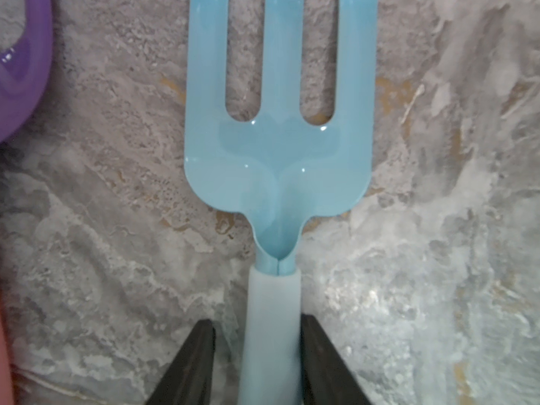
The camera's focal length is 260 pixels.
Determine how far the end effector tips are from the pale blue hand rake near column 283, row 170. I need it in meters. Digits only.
0.056

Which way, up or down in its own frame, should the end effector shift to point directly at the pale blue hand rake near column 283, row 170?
up

